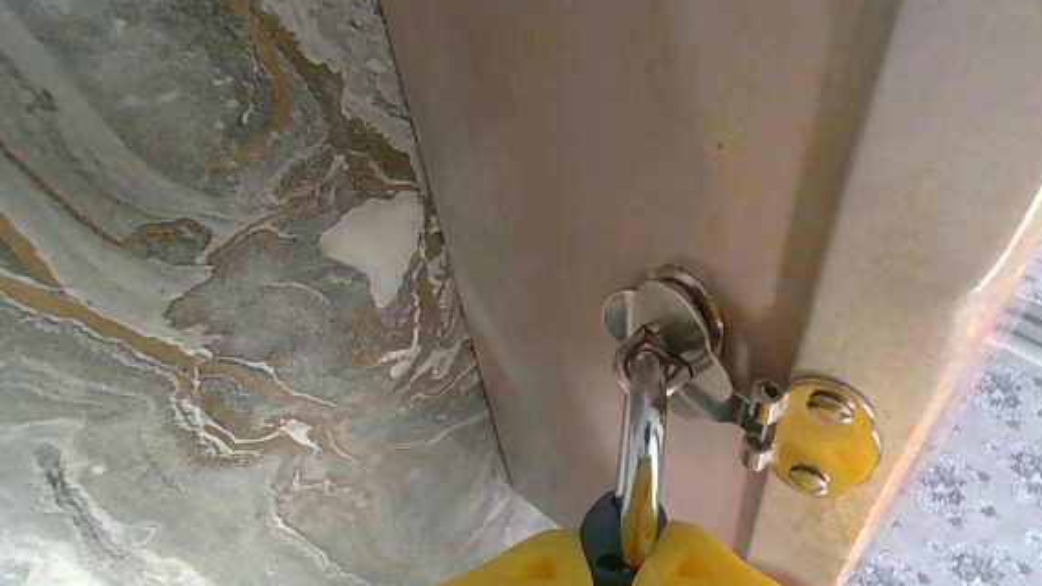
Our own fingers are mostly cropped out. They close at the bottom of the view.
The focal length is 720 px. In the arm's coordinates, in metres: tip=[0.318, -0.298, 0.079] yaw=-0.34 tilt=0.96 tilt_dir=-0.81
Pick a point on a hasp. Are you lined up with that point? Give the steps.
Hasp: at (669, 317)
Spot straight below the gripper: (313, 349)
Error right in the image ≈ 0.021 m
Error up in the image ≈ 0.029 m
Image right, in the arm's axes = (cos(yaw), sin(yaw)) = (cos(-0.34), sin(-0.34)) = (0.943, -0.333)
Image up, in the arm's axes = (-sin(yaw), cos(yaw)) = (0.333, 0.943)
Move = error right × image right + error up × image up = 0.021 × (0.943, -0.333) + 0.029 × (0.333, 0.943) = (0.029, 0.020) m
New position = tip + move = (0.318, -0.298) + (0.029, 0.020) = (0.347, -0.278) m
Distance to move = √(0.029² + 0.020²) = 0.035 m
Lined up (within 0.02 m)? 0.035 ≥ 0.02, so no
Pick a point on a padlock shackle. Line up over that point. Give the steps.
Padlock shackle: at (641, 420)
Spot straight below the gripper: (313, 349)
Error right in the image ≈ 0.011 m
Error up in the image ≈ 0.019 m, ignoring height (the point only appears below the landing spot because of the viewpoint)
Image right, in the arm's axes = (cos(yaw), sin(yaw)) = (cos(-0.34), sin(-0.34)) = (0.943, -0.333)
Image up, in the arm's axes = (-sin(yaw), cos(yaw)) = (0.333, 0.943)
Move = error right × image right + error up × image up = 0.011 × (0.943, -0.333) + 0.019 × (0.333, 0.943) = (0.017, 0.014) m
New position = tip + move = (0.318, -0.298) + (0.017, 0.014) = (0.335, -0.284) m
Distance to move = √(0.017² + 0.014²) = 0.022 m
Lined up already (within 0.02 m)? 0.022 ≥ 0.02, so no
